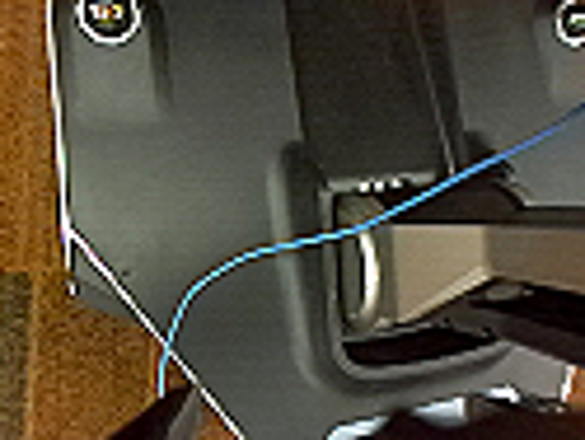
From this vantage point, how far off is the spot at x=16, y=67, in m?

I'd estimate 0.589m.

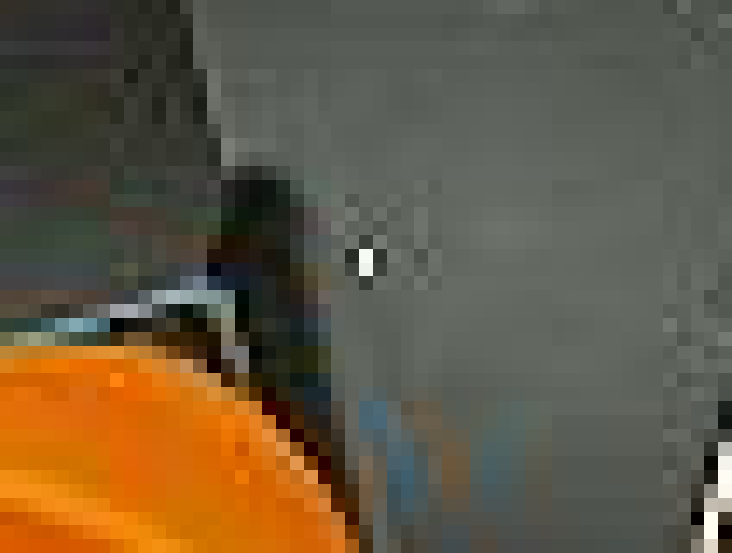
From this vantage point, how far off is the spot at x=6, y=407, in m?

I'd estimate 0.135m.

